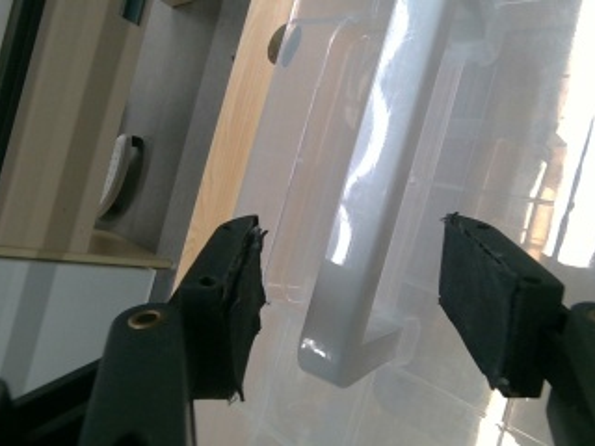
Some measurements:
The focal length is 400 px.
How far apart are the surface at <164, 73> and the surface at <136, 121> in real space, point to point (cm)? roughly 27.8 cm
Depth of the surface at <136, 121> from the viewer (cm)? About 196.7 cm.
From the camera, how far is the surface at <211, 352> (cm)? Estimated at 7.7 cm.
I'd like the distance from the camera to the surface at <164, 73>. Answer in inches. The depth is 73.6 in.
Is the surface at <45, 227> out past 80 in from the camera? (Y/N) N
